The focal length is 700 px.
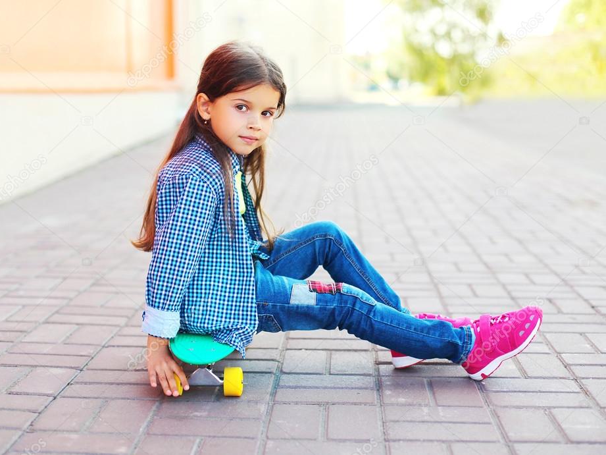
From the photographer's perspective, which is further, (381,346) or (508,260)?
(508,260)

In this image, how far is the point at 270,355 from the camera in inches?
103

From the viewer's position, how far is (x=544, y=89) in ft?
52.2

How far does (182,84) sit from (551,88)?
7699mm

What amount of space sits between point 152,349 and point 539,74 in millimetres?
15394

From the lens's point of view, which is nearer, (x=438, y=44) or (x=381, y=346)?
(x=381, y=346)

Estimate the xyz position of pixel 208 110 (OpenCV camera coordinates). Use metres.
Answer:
(-0.31, -0.38, 2.28)

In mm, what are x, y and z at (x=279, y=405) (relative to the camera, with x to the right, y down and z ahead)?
(-72, 559, 2183)

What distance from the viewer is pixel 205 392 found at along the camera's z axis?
2.28m

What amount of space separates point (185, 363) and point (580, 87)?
13.2m

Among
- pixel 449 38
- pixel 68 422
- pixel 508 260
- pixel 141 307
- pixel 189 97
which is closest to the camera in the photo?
pixel 68 422

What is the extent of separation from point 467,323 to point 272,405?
0.74m

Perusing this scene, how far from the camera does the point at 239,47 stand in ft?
7.33

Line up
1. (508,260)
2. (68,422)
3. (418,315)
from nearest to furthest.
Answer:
(68,422) → (418,315) → (508,260)

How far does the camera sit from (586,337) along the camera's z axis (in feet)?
9.12

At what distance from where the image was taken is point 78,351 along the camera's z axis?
8.60 ft

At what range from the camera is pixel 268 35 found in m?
24.5

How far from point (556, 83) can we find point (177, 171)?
14.2 meters

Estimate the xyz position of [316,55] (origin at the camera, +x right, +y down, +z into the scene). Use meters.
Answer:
(0.47, -6.16, 24.97)

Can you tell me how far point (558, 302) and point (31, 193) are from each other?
4726mm

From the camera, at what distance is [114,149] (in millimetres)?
8936

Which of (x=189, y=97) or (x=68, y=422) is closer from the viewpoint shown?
(x=68, y=422)

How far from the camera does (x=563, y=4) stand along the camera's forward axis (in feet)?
35.2
